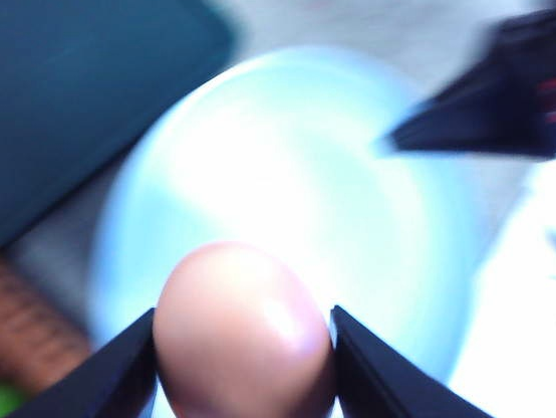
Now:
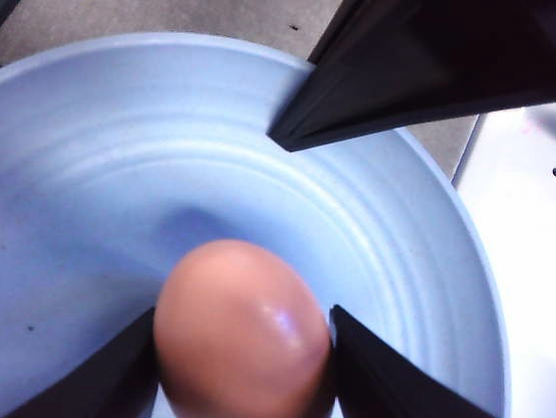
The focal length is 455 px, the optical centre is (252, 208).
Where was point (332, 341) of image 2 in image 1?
on the gripper
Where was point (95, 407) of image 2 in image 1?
on the gripper
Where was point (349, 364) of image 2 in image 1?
on the gripper
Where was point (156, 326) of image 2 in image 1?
on the gripper
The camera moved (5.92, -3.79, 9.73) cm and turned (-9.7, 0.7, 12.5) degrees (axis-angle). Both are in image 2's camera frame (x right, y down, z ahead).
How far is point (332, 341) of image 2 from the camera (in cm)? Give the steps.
Same point in image 1: it moves with the camera, so can't triangulate
Depth by eye ~ 11.2 cm
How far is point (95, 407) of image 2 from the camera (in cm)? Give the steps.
Same point in image 1: it moves with the camera, so can't triangulate
Depth by eye ~ 7.8 cm
